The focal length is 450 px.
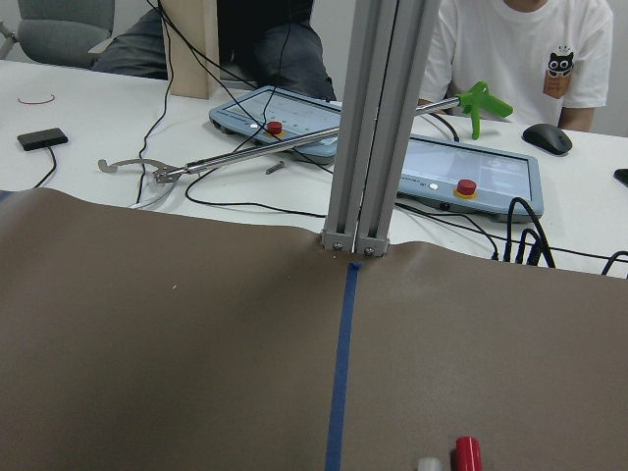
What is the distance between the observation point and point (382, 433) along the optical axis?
32.2cm

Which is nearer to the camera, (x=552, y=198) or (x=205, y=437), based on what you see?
(x=205, y=437)

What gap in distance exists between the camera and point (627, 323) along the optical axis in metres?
0.428

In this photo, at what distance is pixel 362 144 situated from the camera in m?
0.397

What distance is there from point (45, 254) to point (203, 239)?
15.0 centimetres

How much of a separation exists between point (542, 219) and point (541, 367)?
1.459ft

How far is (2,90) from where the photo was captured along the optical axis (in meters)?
1.011

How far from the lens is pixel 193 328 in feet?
1.257

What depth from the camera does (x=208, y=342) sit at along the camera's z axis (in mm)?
371

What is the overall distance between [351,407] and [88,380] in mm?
197

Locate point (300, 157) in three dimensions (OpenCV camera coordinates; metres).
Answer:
(-0.025, -0.143, 0.849)

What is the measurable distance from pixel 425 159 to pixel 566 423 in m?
0.572

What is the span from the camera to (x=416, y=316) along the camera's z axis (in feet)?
1.357

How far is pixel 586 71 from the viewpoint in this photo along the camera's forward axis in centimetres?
119.1

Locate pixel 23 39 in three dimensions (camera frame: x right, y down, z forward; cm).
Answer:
(-127.7, -85.2, 197.4)

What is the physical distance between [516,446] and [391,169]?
0.785 ft

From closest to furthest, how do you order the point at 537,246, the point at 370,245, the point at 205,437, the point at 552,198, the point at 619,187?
the point at 205,437 → the point at 370,245 → the point at 537,246 → the point at 552,198 → the point at 619,187

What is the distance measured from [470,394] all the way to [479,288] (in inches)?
4.99

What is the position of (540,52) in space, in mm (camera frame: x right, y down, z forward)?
(594, -477, 1187)

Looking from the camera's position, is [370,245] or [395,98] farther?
[370,245]

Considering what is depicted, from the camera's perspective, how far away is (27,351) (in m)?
0.351

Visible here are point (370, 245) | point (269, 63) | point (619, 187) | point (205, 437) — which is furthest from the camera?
point (269, 63)

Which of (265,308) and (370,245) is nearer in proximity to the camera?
(265,308)
